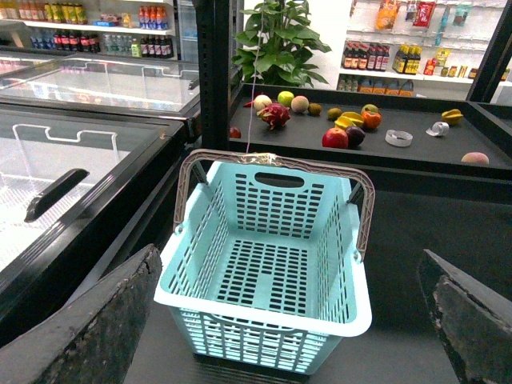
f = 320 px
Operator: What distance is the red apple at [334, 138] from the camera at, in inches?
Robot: 46.6 inches
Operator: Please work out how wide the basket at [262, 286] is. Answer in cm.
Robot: 28.6 centimeters
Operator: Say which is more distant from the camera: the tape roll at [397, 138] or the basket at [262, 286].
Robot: The tape roll
